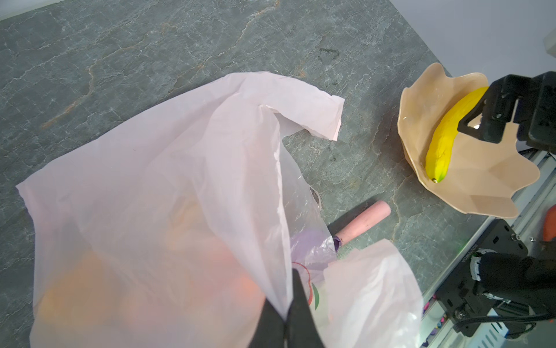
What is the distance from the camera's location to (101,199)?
0.25 metres

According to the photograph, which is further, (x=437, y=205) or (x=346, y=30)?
(x=346, y=30)

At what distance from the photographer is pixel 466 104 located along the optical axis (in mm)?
315

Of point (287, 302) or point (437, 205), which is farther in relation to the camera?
point (437, 205)

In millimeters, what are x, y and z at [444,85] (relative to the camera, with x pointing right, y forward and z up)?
(297, 351, 144)

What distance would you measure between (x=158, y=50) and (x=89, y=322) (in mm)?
369

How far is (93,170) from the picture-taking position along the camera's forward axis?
25.6 centimetres

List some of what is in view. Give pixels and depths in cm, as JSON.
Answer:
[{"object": "pink handle", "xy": [364, 220], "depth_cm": 29.7}]

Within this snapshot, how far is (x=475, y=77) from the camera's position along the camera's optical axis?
1.135 ft

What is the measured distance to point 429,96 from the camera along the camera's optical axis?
0.35 metres

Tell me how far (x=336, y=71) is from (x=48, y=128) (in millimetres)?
466

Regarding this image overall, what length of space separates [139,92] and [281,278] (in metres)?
0.35

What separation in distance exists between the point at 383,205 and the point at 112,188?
38.8 centimetres

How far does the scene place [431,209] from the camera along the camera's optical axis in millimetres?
343

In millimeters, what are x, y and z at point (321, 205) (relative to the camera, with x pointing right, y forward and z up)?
(67, 311, -51)

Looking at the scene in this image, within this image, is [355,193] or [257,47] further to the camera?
[257,47]

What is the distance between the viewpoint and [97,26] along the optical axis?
0.32 metres

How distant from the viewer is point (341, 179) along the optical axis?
12.93 inches
